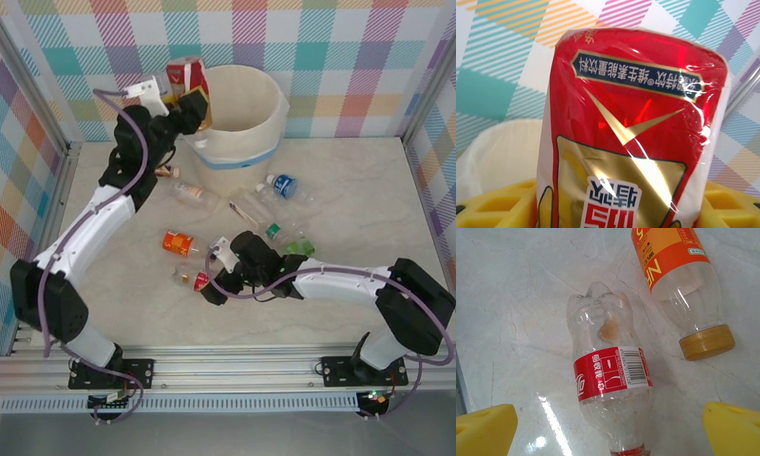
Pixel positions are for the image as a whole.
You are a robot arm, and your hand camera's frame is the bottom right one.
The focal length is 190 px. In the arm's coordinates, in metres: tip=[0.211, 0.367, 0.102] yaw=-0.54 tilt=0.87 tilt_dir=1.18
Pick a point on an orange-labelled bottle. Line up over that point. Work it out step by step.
Orange-labelled bottle: pixel (672, 261)
Where the gripper would land: (617, 414)
Offset right in the picture ~ 0.052 m
Offset up in the picture ~ 0.122 m
Picture right, in the arm's axes = (cos(yaw), sin(yaw)) = (cos(-0.54), sin(-0.54)) = (0.858, -0.514)
Picture up, in the arm's axes = (-sin(yaw), cos(yaw)) = (0.514, 0.858)
Move = offset right * picture right + offset up * picture up = 0.052 * (0.858, -0.514) + 0.122 * (0.514, 0.858) = (0.107, 0.078) m
Goal = tip + move = (0.211, 0.367) + (0.107, 0.078) = (0.318, 0.445) m
Distance to move = sqrt(0.107**2 + 0.078**2) = 0.132 m
Lined up to begin with (within 0.02 m)? 0.132 >= 0.02, so no
